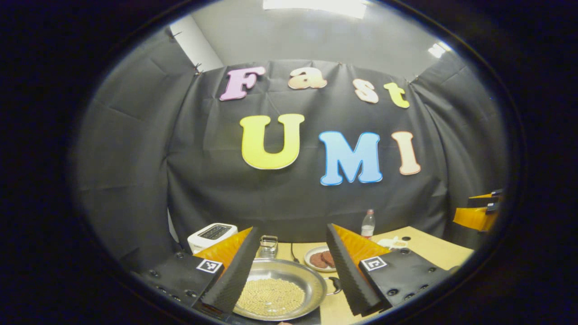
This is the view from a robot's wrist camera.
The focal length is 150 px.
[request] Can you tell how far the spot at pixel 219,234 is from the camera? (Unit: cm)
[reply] 43.8 cm
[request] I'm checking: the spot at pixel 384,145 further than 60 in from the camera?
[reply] No
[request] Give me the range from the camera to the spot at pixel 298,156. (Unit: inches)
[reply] 29.0 in
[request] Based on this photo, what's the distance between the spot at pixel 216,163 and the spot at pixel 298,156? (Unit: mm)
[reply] 445 mm
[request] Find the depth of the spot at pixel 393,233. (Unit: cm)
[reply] 59.9 cm
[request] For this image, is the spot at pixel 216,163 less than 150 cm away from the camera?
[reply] Yes
